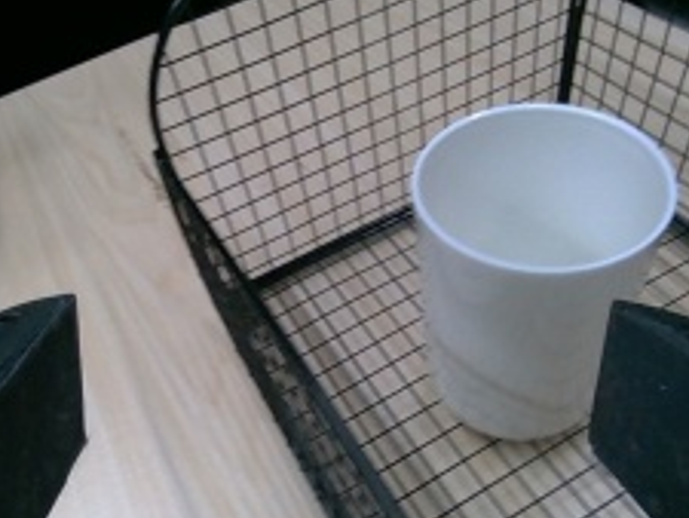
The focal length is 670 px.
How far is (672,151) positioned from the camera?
14.44 inches

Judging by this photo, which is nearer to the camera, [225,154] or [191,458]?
[191,458]

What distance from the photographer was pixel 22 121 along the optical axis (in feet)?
1.53

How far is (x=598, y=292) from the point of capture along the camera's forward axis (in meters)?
0.20

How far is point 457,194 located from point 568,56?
141 millimetres

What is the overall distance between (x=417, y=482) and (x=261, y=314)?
4.43 inches

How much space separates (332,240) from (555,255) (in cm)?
11.8

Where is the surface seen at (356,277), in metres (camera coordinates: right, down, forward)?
(0.005, 0.009, 0.332)

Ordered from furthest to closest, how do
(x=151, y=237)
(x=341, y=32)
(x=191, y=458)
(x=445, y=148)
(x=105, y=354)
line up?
(x=341, y=32)
(x=151, y=237)
(x=105, y=354)
(x=191, y=458)
(x=445, y=148)

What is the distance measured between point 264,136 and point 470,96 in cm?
12.8

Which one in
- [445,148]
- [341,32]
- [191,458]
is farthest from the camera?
[341,32]

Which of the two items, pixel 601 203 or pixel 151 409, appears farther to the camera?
pixel 151 409

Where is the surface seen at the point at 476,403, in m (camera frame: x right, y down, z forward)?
(0.048, 0.053, 0.250)

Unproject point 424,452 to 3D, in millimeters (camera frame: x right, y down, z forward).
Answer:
(31, 77, 267)

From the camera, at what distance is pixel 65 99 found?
0.48 m

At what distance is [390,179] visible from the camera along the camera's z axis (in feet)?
1.25

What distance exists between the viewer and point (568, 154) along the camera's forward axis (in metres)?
0.23

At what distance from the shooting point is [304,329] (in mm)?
312

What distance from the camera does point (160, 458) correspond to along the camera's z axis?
10.77 inches

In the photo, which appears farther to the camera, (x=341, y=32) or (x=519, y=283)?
(x=341, y=32)

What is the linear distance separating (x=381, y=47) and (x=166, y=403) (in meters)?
0.30

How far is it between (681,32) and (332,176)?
236 mm

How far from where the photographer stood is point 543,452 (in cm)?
26.2
